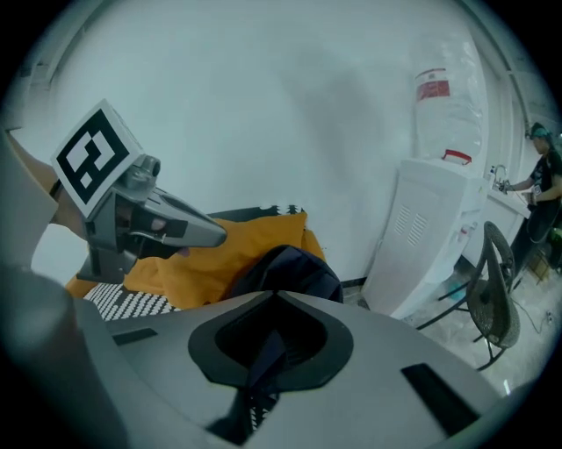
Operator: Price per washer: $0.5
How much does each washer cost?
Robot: $0.5 per washer
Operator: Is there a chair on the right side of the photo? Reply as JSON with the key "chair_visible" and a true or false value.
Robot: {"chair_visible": true}
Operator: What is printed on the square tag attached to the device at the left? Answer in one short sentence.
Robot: The tag has a black-and-white blocky pattern printed on it.
Operator: How far from the camera would you say the spot at pixel (205, 151) is?
Robot: Somewhere near 41.5 centimetres.
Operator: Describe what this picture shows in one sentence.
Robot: A fisheye view shows grey gripper parts near orange and dark blue fabric, with a white water dispenser, a chair and a person at a sink in the background.
Operator: Tell me the distance from the camera to the spot at pixel (191, 118).
Robot: Around 35.2 centimetres.
Operator: Estimate the real-world distance between the spot at pixel (184, 289) and the spot at pixel (205, 151).
Robot: Around 48.1 centimetres, point to point.
Operator: the depth at the spot at pixel (289, 266)?
Robot: The camera is 25.7 centimetres from the spot at pixel (289, 266).
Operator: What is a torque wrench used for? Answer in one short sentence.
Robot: It tightens a nut or bolt to a specific torque.
